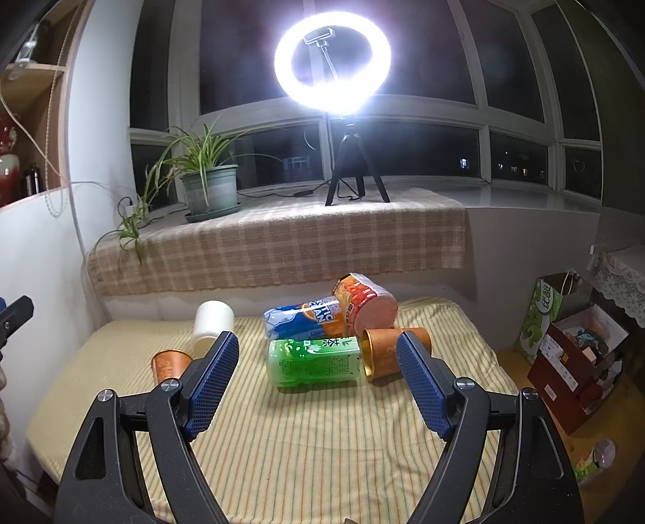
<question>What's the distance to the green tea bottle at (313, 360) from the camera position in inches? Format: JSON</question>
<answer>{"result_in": 11.4}</answer>
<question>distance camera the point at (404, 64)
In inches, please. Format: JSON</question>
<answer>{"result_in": 35.4}</answer>
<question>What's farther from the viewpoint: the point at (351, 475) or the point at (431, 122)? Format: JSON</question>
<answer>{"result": "point at (431, 122)"}</answer>
